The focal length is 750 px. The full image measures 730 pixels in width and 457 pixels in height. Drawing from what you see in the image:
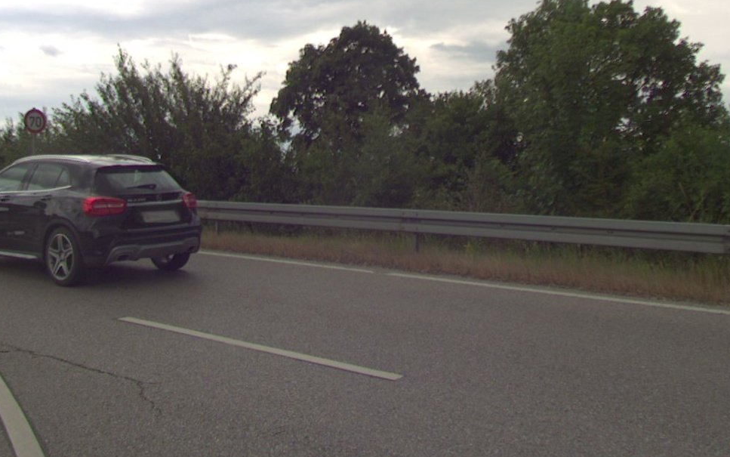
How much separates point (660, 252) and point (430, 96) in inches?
1236

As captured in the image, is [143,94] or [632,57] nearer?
[632,57]

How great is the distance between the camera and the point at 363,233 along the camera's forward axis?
1360cm

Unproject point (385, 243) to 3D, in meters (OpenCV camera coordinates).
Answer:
(0.28, 0.21, 11.32)

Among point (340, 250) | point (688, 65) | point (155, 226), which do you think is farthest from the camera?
point (688, 65)

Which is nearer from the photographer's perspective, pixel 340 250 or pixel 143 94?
pixel 340 250

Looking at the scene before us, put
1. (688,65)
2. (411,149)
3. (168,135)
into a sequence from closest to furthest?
1. (411,149)
2. (168,135)
3. (688,65)

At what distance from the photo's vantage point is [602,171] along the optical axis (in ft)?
36.0

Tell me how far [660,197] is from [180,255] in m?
6.51

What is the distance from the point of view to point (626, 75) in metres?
11.1

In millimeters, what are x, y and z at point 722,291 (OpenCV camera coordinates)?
(3500, 584, 8053)

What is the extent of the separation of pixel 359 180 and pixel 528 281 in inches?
239

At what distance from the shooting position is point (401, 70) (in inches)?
1558

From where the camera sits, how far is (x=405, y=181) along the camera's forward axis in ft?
44.6

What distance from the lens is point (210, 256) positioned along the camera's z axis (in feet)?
24.0

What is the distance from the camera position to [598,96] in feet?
39.1

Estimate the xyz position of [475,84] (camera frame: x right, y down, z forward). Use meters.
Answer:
(5.03, -6.49, 35.26)

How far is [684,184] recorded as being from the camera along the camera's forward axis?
1034 cm

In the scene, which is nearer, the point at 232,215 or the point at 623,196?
the point at 232,215

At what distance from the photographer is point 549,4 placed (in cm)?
3291

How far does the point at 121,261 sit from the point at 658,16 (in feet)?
92.5

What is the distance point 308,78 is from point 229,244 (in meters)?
32.5

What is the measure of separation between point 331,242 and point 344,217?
422 mm
